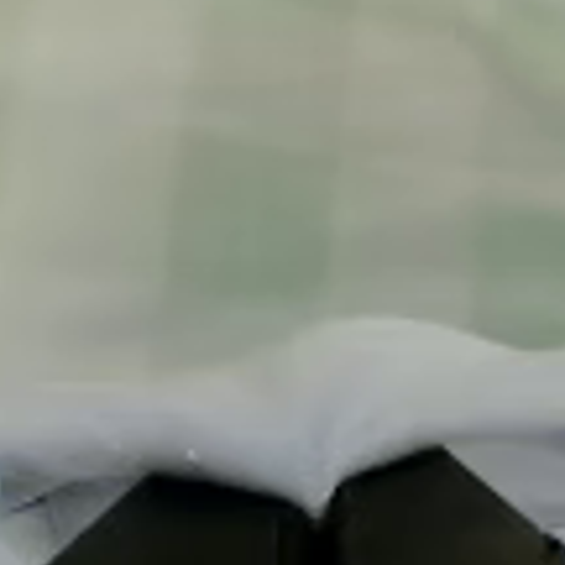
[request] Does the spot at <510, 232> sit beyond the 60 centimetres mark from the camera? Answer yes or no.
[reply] no
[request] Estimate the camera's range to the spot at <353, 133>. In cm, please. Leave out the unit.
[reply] 31.0
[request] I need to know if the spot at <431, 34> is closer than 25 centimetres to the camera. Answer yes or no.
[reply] no
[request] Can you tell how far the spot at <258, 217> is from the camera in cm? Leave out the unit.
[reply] 29.8
